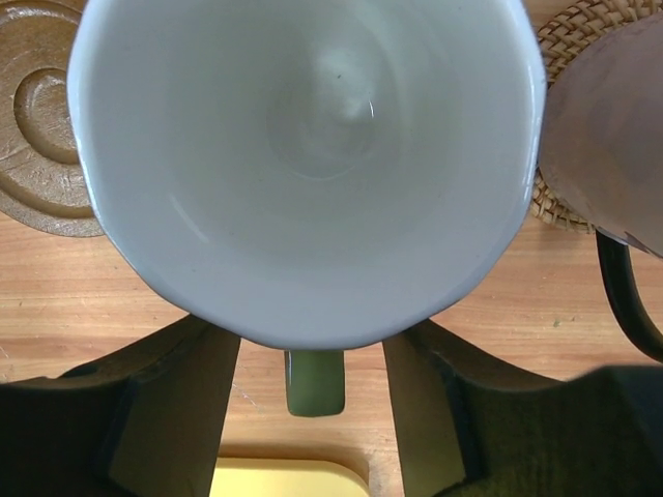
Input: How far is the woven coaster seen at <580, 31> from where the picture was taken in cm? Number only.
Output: 16.8
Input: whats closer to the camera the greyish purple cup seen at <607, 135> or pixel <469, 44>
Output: pixel <469, 44>
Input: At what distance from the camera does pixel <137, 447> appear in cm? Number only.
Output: 6.7
